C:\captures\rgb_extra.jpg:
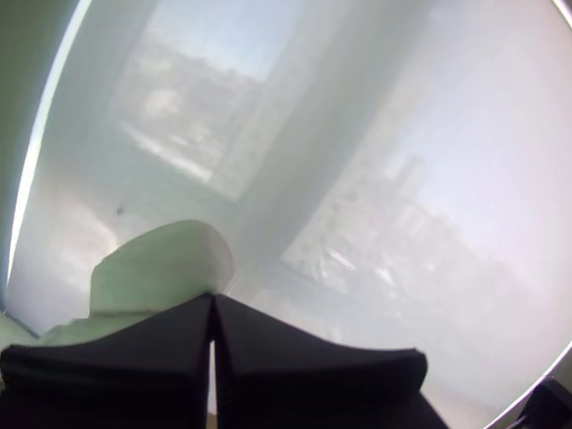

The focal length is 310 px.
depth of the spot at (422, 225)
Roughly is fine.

62 centimeters.

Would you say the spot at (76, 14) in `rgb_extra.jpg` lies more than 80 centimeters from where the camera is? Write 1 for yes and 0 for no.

0

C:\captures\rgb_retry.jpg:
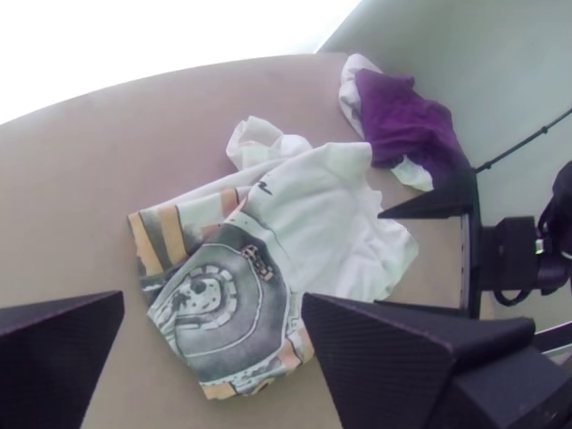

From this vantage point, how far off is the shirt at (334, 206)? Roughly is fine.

34 centimeters.

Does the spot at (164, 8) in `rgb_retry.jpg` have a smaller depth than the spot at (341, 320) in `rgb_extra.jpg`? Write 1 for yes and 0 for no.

1

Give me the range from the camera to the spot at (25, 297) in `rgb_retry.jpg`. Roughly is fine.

19 centimeters.

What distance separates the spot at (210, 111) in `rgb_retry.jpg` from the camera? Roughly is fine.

37 centimeters.

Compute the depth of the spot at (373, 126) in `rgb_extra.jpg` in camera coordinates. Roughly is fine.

55 centimeters.

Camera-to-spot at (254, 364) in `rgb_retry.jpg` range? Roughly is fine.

24 centimeters.

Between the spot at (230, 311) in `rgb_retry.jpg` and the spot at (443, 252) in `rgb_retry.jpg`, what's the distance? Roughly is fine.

49 centimeters.

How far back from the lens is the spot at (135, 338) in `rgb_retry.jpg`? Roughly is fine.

23 centimeters.

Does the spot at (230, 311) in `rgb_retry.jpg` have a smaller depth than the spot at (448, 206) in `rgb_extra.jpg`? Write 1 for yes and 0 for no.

1

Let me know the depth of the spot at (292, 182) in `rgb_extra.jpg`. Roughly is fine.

57 centimeters.

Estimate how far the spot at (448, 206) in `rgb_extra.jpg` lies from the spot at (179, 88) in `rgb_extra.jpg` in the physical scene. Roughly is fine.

58 centimeters.

